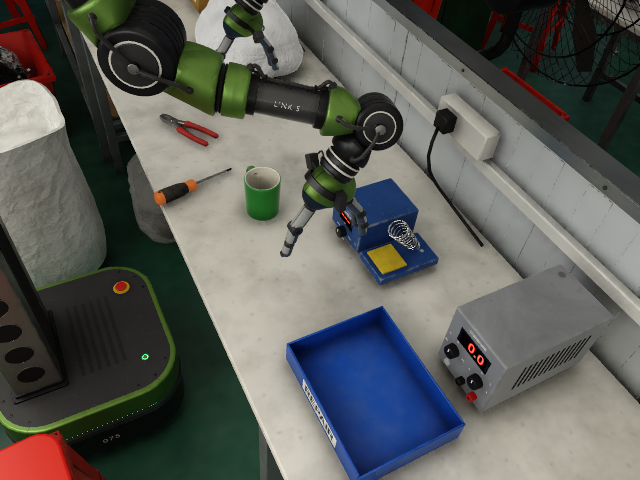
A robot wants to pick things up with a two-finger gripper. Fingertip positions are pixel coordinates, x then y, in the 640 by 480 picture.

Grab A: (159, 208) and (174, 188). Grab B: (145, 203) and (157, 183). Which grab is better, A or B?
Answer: A

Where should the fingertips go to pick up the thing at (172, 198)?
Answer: [[178, 182], [197, 196]]

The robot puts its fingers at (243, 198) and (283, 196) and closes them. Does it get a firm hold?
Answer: Yes

